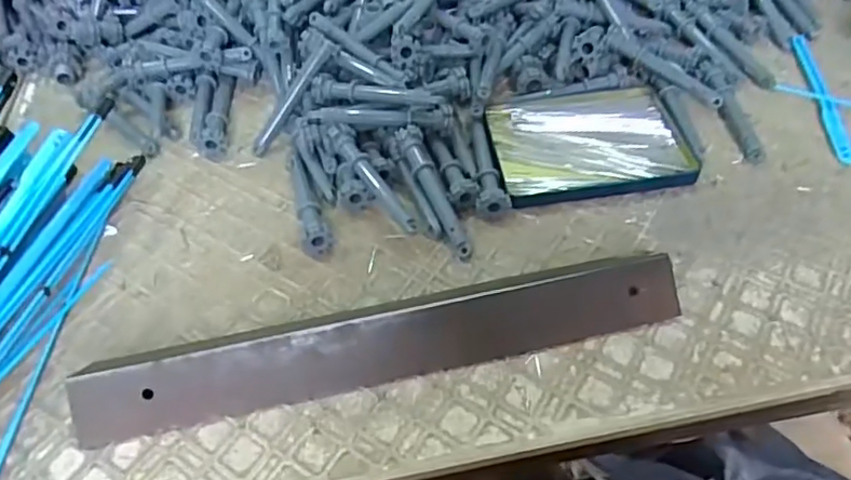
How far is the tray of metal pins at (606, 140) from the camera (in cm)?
42.4
